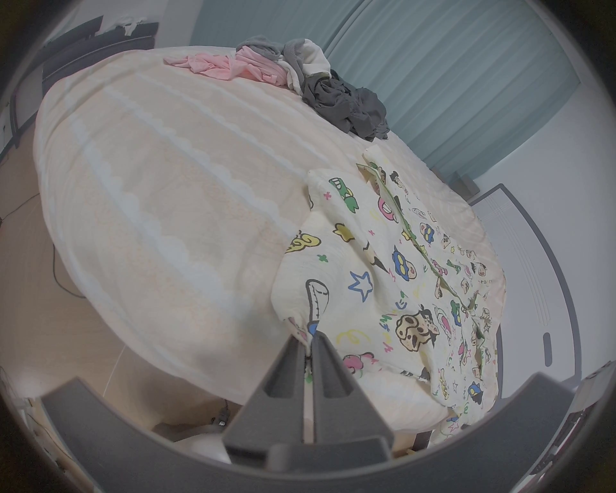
**Estimate the distance that separates pixel (303, 212) and pixel (414, 236). Answer in cm. A rough figure will do. Don't use digits.**
Twenty-one centimetres

**How far do you reckon pixel (295, 242) is from pixel (275, 178)? Answer in cm. A rough figure will do. Don't use digits.**
Eight centimetres

**What's the z-distance of pixel (353, 311) from the camera? Answer in cm. A rough figure will do. Don't use digits.**
Twelve centimetres

**What's the camera's distance to pixel (303, 212)? Answer in cm. A rough figure will do. Don't use digits.**
Sixteen centimetres

**Along the viewing direction, how far away is pixel (430, 233)? Answer in cm. A rough figure will do. Don't use digits.**
Thirty centimetres

**Am I right that pixel (295, 242) is closer to the camera than pixel (414, 236), or not?**
Yes

**Guess how far pixel (348, 208) is from the lens. Answer in cm. A rough figure will do. Don't use digits.**
Sixteen centimetres

